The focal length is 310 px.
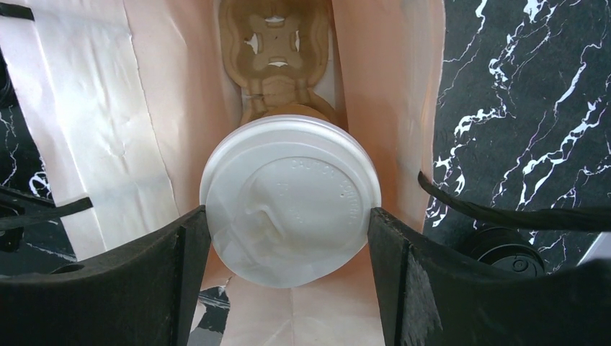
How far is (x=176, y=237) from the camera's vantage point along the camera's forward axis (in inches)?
4.08

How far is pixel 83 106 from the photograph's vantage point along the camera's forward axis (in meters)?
0.135

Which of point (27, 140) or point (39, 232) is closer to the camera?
point (27, 140)

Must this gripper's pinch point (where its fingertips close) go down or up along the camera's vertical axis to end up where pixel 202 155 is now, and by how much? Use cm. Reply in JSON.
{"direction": "up", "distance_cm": 3.0}

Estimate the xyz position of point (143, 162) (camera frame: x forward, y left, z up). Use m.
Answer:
(0.160, 0.084, 0.007)

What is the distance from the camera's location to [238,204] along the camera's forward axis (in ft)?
0.465

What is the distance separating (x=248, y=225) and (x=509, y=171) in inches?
15.07

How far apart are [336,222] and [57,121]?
0.416 feet

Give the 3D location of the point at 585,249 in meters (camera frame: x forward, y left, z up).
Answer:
(0.433, -0.391, -0.102)

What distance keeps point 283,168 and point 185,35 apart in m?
0.110

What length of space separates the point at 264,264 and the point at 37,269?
1.514ft

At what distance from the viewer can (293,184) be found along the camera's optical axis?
0.141 metres

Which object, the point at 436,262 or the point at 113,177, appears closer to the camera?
the point at 436,262

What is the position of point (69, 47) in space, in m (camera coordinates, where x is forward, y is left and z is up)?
(0.129, 0.099, 0.054)

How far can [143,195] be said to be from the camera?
0.523 ft

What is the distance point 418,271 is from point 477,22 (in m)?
0.362

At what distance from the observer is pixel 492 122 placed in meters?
0.377

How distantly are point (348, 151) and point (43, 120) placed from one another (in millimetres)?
125

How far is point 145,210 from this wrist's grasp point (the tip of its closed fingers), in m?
0.076

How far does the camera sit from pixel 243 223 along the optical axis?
145 mm

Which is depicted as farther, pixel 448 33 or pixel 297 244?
pixel 448 33

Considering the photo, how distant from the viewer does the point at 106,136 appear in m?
0.144

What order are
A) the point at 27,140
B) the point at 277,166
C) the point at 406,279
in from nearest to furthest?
the point at 406,279 < the point at 277,166 < the point at 27,140

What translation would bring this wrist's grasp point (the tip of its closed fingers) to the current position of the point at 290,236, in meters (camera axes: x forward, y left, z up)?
(0.001, 0.000, -0.011)

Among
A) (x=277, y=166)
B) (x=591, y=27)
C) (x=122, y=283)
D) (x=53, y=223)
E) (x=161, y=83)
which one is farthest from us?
(x=53, y=223)

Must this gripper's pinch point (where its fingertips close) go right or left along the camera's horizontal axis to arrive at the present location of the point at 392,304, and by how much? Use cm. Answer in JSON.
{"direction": "right", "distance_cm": 3.8}

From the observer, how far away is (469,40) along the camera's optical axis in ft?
1.145
